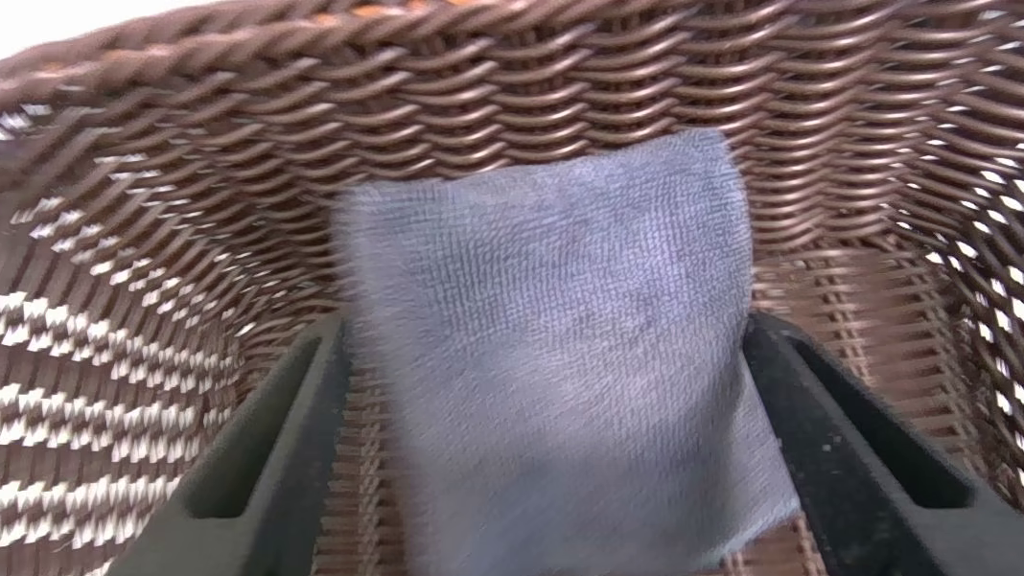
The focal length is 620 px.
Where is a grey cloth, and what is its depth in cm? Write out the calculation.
Pixel: (551, 276)
Edges: (392, 403), (739, 343)
Apparent span = sqrt((739 - 392)^2 + (403 - 343)^2) = 352 px
Physical span ≈ 7.8 cm
Distance = focal length * physical span / apparent span = 620 * 7.8 / 352 = 13.7 cm
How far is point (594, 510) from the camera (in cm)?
14.0
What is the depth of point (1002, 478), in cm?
17.0
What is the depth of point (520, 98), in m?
0.15
